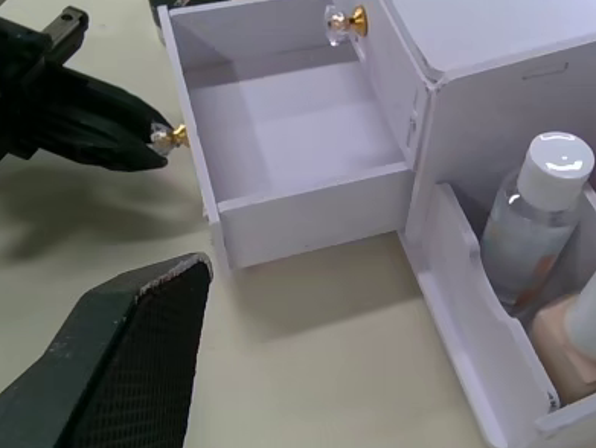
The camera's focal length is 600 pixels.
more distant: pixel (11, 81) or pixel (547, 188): Pixel (11, 81).
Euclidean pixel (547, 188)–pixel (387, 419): 12.6 centimeters.
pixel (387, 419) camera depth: 26.2 centimeters.
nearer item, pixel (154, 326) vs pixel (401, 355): Pixel (154, 326).
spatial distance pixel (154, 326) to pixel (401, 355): 21.5 centimeters.
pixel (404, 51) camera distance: 23.4 centimeters.
